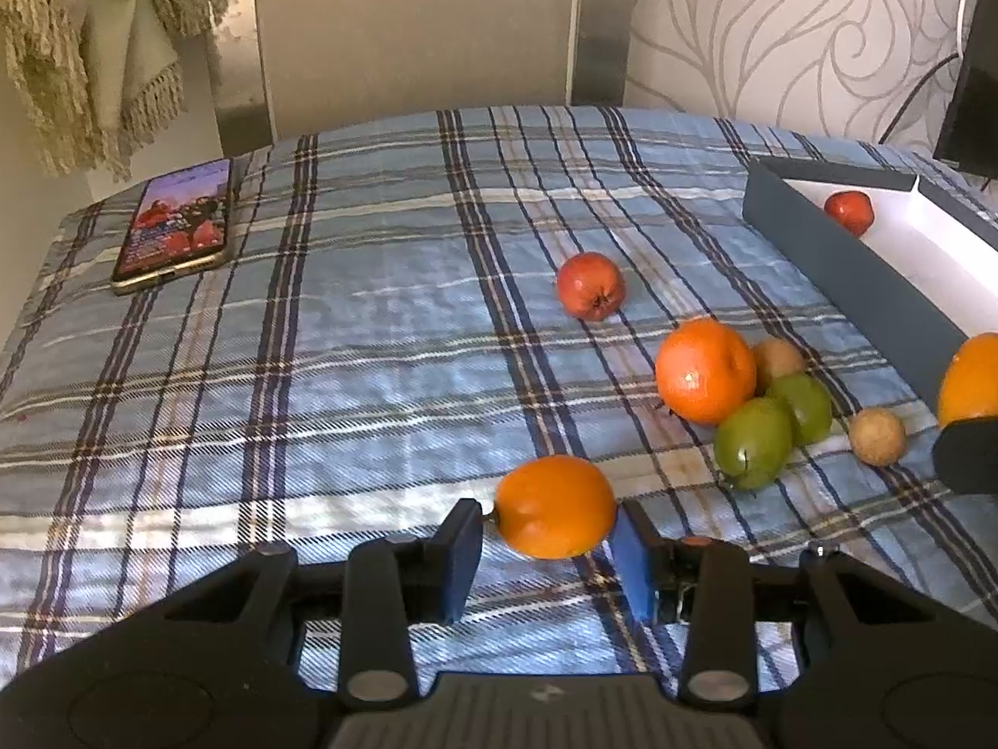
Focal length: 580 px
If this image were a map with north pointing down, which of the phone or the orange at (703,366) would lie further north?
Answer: the orange
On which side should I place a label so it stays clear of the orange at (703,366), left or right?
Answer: left
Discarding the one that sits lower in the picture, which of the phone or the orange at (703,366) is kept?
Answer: the phone
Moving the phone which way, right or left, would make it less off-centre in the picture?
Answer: right
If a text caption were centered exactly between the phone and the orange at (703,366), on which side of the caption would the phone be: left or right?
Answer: left
